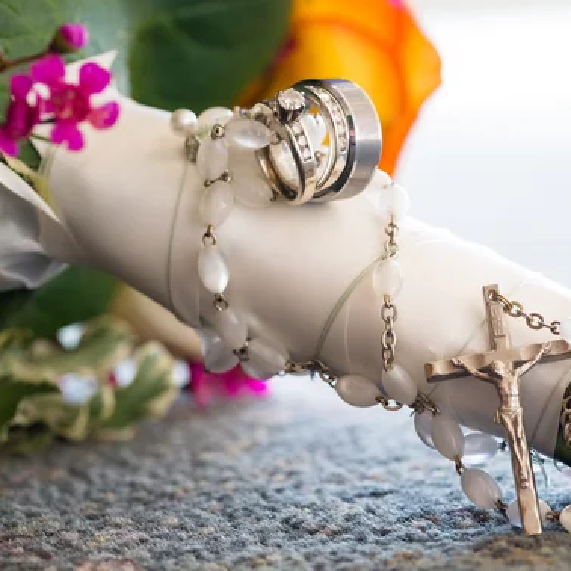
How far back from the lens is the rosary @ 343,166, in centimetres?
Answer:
26.8 centimetres
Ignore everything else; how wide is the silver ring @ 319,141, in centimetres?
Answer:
2.2 centimetres
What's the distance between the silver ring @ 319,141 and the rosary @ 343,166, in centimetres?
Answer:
0.6 centimetres
